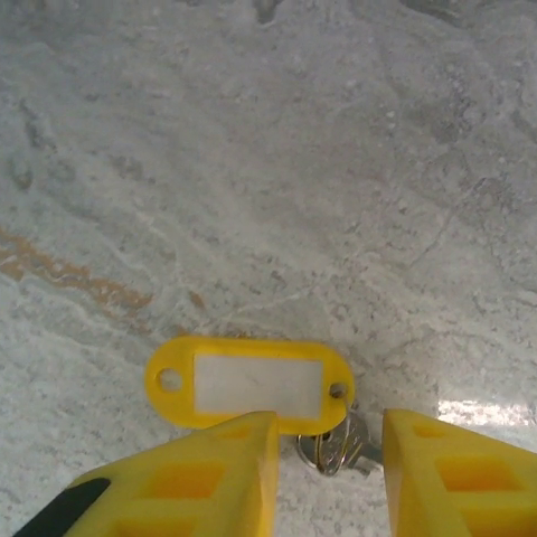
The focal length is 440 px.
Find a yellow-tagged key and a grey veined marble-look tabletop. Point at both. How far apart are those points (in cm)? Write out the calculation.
Yellow-tagged key: at (253, 384), depth ~ 10.3 cm
Grey veined marble-look tabletop: at (294, 168), depth ~ 9.6 cm
Gap across the image ~ 5.0 cm
Depth gap = 10.3 - 9.6 = 0.7 cm
Straight-line distance = sqrt(gap across the image**2 + depth gap**2) = sqrt(5.0**2 + 0.7**2) = 5.0 cm
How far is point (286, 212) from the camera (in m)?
0.098
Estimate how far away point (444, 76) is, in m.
0.093
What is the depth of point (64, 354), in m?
0.103
